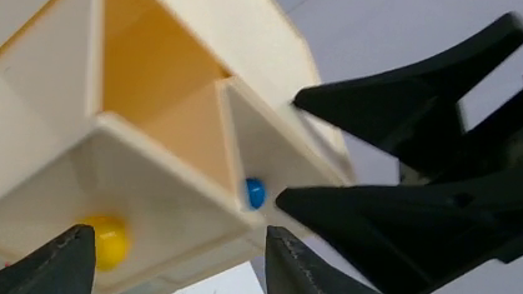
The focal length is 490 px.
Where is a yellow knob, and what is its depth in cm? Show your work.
Location: (111, 238)
Edges: (101, 216), (117, 265)
Apparent size = √((117 - 101)² + (265 - 216)²) = 52 px
Physical size ≈ 1.7 cm
Distance from the camera = focal length × physical size / apparent size = 490 × 1.7 / 52 = 16.0 cm
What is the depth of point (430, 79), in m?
0.263
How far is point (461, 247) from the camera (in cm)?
20.9
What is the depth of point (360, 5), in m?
0.681
